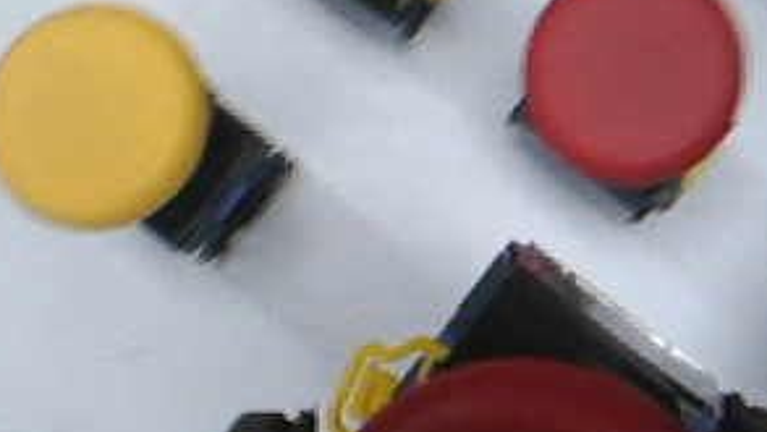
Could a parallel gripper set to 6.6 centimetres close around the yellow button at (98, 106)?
Yes
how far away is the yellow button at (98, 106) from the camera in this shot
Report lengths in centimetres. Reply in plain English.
That's 22.1 centimetres.
